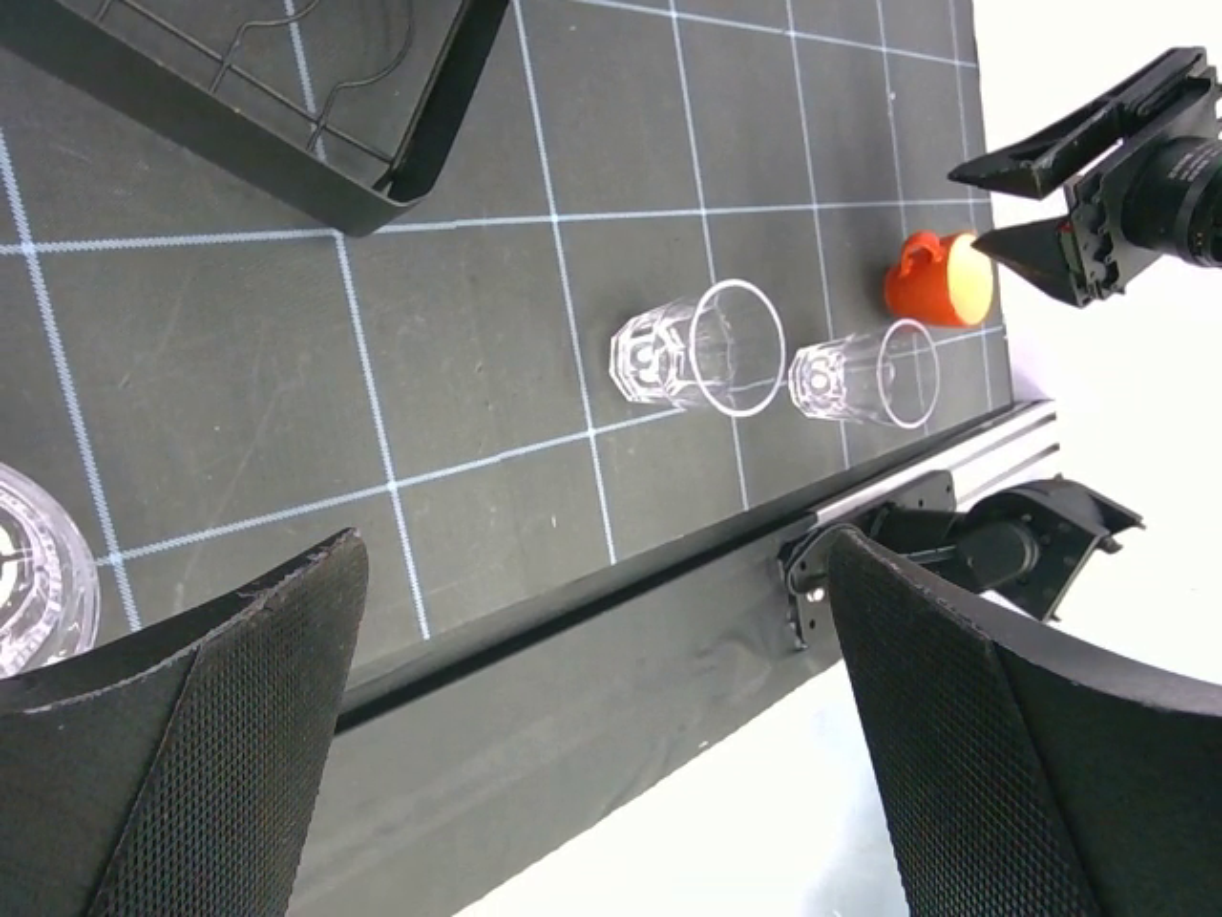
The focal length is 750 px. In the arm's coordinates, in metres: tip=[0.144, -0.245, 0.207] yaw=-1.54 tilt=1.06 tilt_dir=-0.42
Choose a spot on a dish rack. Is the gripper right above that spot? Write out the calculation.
Dish rack: pixel (193, 85)
Spot straight below the gripper: (307, 517)
Offset right in the image: about -0.055 m
Offset up in the image: about 0.129 m
Image right, in the arm's axes = (cos(yaw), sin(yaw)) = (cos(-1.54), sin(-1.54)) = (0.031, -1.000)
Image up, in the arm's axes = (-sin(yaw), cos(yaw)) = (1.000, 0.031)
Move = offset right * image right + offset up * image up = -0.055 * (0.031, -1.000) + 0.129 * (1.000, 0.031) = (0.127, 0.059) m
Target = tip + move = (0.144, -0.245) + (0.127, 0.059) = (0.271, -0.186) m
Length of the move = sqrt(0.127^2 + 0.059^2) = 0.140 m
Lined up (within 0.02 m)? 0.140 >= 0.02, so no
